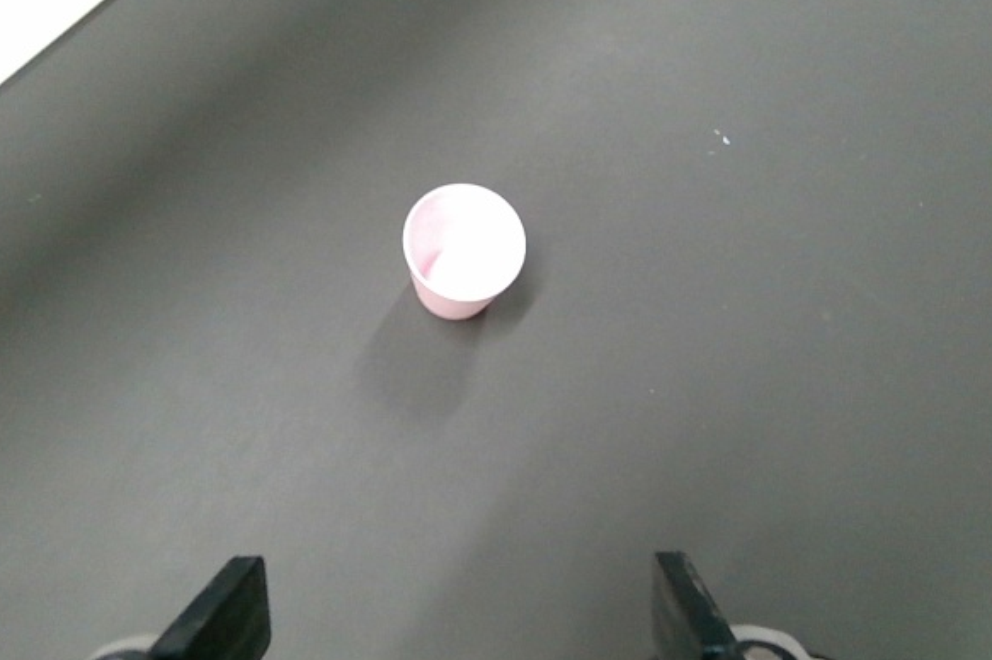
Q1. How far are the tips of the gripper jaws from the pink cup @ (463, 252), in m?
A1. 0.322 m.

